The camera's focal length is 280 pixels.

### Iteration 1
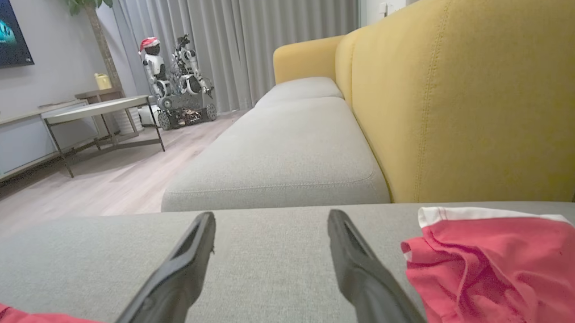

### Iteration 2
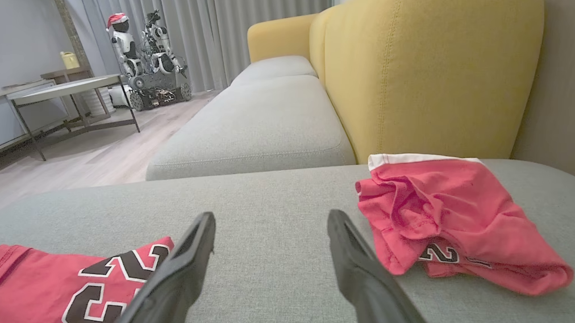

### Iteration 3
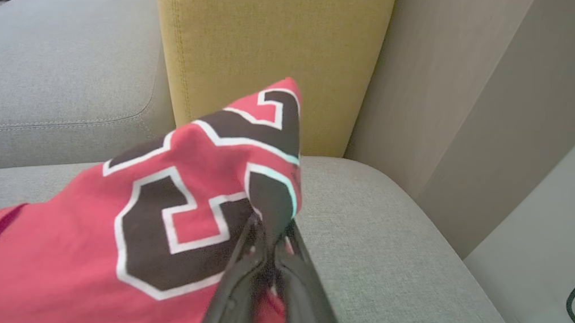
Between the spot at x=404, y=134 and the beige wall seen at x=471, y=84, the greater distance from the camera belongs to the spot at x=404, y=134.
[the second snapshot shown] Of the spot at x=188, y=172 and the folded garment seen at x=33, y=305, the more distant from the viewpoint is the spot at x=188, y=172.
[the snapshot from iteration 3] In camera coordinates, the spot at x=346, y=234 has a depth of 266mm.
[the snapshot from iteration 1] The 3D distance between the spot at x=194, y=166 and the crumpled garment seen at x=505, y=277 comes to 724mm.
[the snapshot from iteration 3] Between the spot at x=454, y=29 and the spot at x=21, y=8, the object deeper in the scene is the spot at x=21, y=8.
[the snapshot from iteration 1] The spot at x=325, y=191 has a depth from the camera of 624mm.
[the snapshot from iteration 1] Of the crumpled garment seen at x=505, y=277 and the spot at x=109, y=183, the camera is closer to the crumpled garment seen at x=505, y=277.
